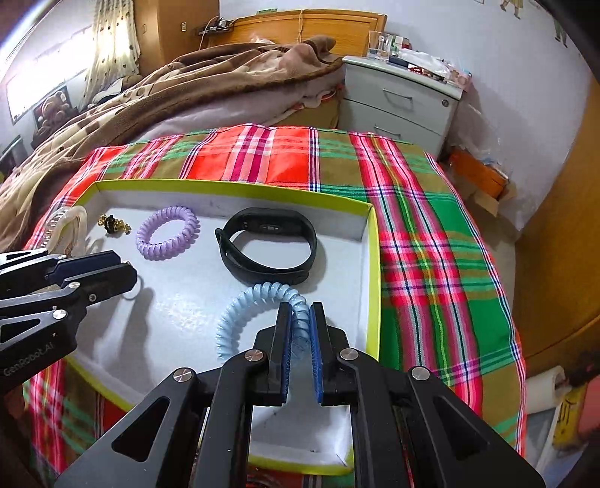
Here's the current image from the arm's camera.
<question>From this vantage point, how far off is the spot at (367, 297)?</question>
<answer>About 119 millimetres.</answer>
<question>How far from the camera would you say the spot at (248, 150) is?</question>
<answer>I'd say 227 millimetres.</answer>
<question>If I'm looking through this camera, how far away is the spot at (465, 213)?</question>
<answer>I'd estimate 196 millimetres.</answer>
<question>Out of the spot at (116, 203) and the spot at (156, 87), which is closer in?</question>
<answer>Pretty sure it's the spot at (116, 203).</answer>
